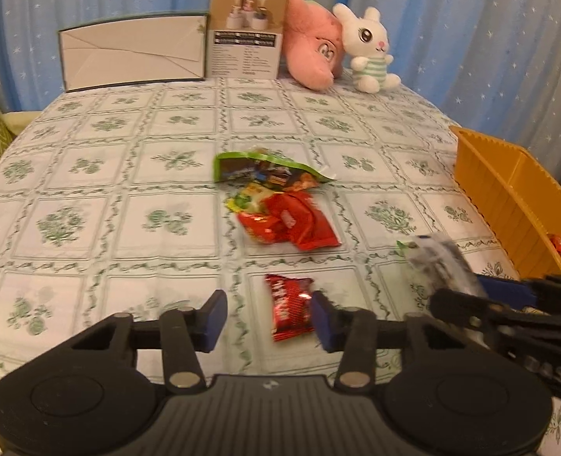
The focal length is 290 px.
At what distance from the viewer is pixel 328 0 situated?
1.793ft

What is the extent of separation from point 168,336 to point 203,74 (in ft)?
1.598

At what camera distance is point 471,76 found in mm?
681

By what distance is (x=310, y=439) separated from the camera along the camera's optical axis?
0.044m

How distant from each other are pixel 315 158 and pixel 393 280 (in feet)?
0.543

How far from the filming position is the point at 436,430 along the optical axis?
0.041 metres

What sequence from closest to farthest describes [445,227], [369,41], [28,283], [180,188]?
[28,283] → [180,188] → [445,227] → [369,41]

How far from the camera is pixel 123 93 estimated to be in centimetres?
38.6

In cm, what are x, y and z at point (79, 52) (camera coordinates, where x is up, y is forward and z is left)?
(30.4, 34.4, 34.5)

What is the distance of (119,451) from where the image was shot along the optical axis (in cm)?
3.4

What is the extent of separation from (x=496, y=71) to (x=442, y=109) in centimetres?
25.3

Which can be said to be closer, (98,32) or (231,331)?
(231,331)

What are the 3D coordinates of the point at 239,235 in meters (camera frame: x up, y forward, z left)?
(-0.006, 0.224, 0.032)

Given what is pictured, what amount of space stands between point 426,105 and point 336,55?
24.2cm

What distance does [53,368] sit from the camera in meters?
0.050

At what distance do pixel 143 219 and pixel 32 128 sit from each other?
29.8 cm

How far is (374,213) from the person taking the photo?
26.6 cm

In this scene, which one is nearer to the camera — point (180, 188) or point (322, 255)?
point (322, 255)

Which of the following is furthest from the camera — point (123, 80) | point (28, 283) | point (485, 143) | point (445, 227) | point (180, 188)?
point (123, 80)

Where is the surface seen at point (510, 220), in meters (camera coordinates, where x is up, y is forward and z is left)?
(0.007, 0.242, -0.249)

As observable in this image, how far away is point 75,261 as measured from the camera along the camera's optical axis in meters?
0.178

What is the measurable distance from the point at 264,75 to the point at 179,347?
524 mm

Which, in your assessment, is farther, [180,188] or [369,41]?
[369,41]
